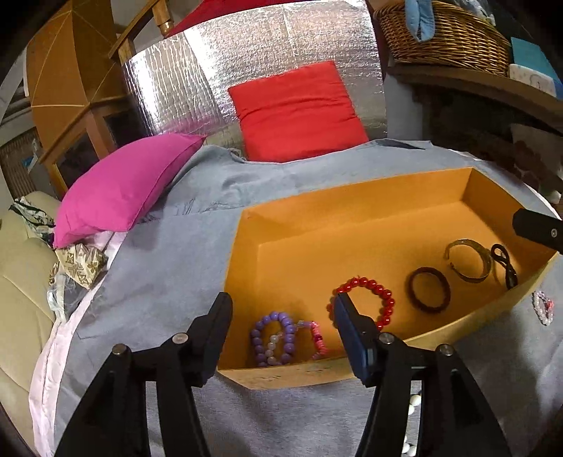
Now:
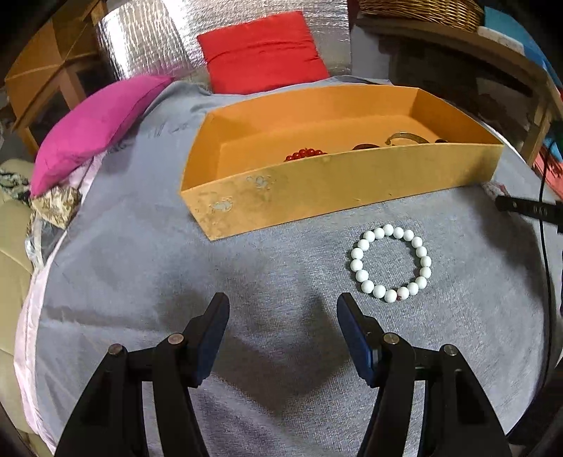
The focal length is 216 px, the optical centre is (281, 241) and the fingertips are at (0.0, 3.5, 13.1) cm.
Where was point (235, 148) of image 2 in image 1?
[276, 255]
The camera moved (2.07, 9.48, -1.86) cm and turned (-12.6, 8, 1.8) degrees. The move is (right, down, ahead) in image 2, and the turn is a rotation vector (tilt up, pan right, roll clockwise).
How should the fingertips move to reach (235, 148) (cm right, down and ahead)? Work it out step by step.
Match in image 1: (276, 255)
Lens distortion: too large to triangulate
Depth by eye ≈ 29.2 cm
Right of the camera ≈ -6.8 cm
Down from the camera ≈ -13.7 cm
Offset = (right, down, depth) - fingertips = (-6.8, -13.7, 29.2) - (0.0, 3.5, 13.1) = (-6.8, -17.2, 16.1) cm
If I closed now, would that point be between the fingertips? no
